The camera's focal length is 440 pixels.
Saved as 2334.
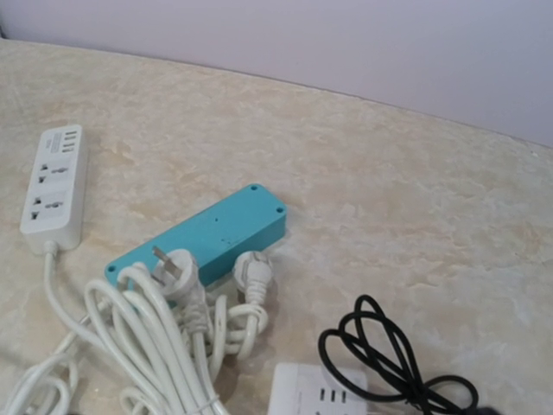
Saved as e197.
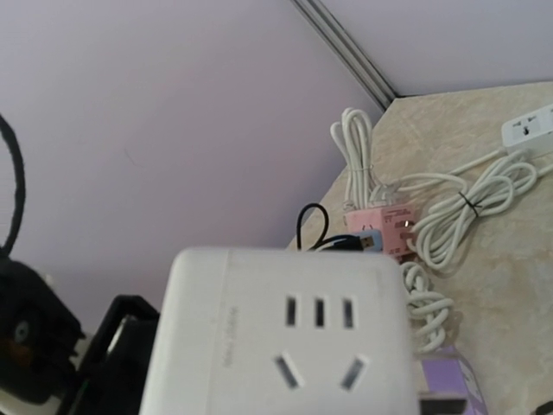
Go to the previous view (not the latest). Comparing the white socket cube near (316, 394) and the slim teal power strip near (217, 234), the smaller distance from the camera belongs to the white socket cube.
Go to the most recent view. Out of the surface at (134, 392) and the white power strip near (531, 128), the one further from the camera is the white power strip near (531, 128).
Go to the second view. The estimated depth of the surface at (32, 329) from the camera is 13.0 cm.
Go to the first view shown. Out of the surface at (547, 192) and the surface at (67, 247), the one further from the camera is the surface at (547, 192).
